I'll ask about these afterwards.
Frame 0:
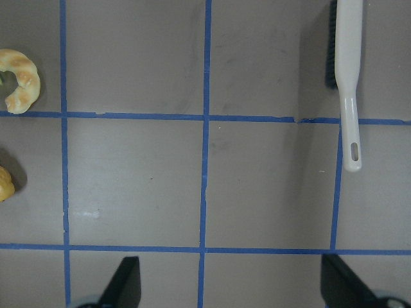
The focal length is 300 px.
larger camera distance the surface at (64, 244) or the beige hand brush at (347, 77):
The surface at (64, 244)
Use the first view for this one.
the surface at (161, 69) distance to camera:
0.500 meters
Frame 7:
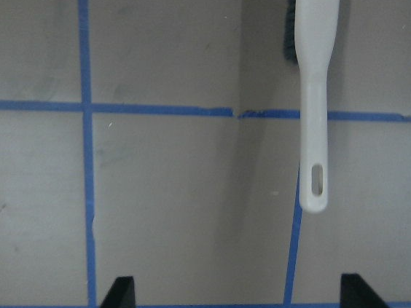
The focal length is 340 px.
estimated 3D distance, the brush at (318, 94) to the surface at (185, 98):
0.133 meters
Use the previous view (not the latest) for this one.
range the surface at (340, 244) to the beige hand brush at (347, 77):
0.296 meters
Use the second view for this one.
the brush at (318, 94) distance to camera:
0.297 meters
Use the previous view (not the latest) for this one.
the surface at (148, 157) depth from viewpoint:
0.517 meters
